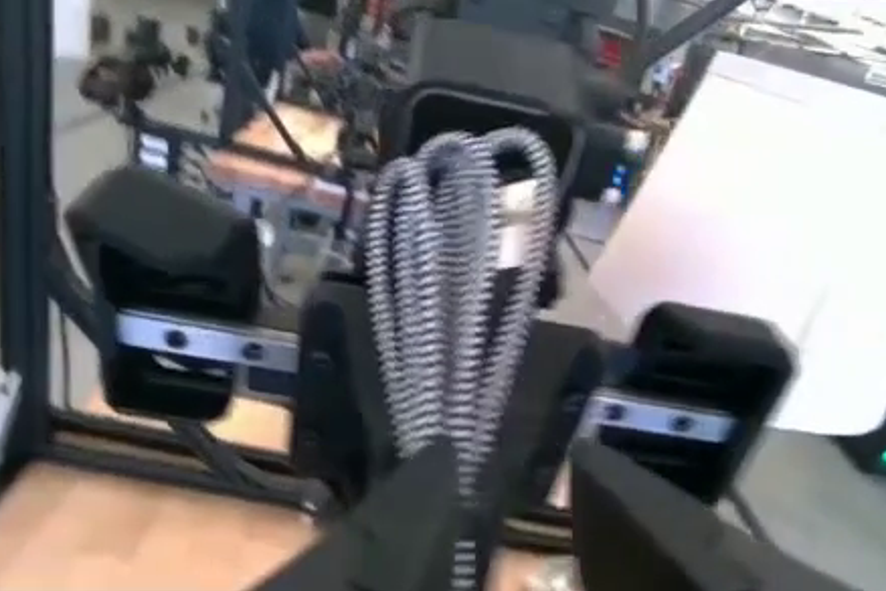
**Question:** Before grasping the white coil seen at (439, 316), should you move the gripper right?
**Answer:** no

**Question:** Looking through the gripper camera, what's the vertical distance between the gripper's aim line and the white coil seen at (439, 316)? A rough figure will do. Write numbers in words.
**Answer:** up by eleven millimetres

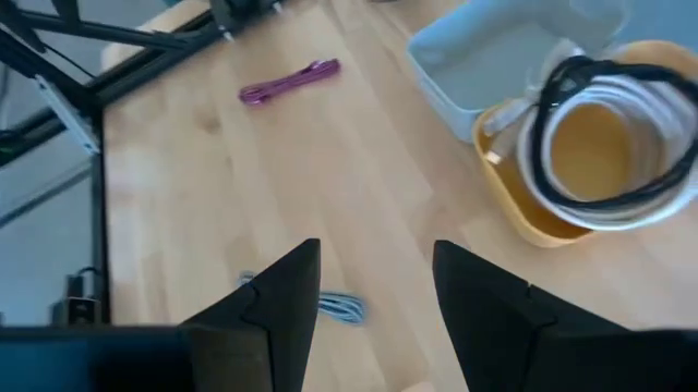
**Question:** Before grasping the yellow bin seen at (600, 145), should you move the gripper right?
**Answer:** yes

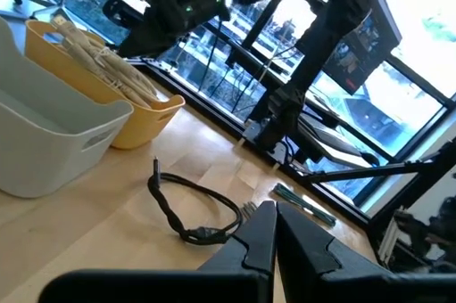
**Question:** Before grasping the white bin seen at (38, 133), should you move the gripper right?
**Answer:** no

